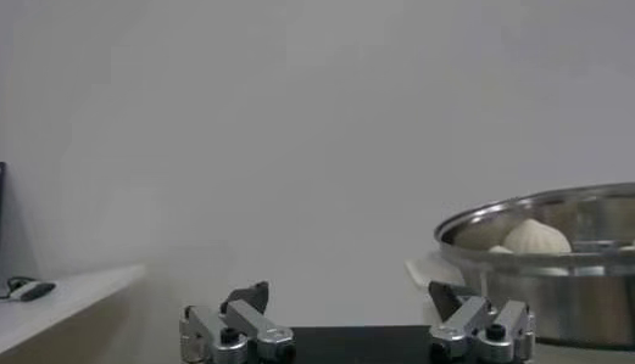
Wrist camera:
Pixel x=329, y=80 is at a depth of 65.8 centimetres.
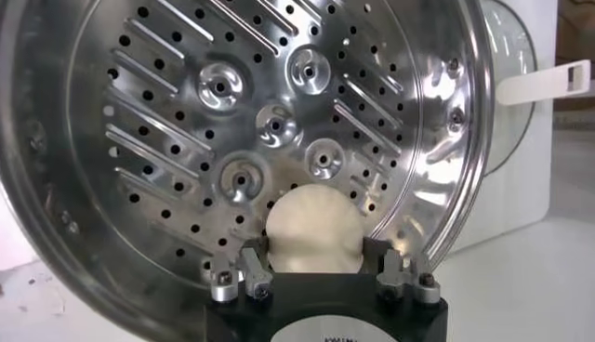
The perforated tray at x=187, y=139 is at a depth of 22.4 centimetres.
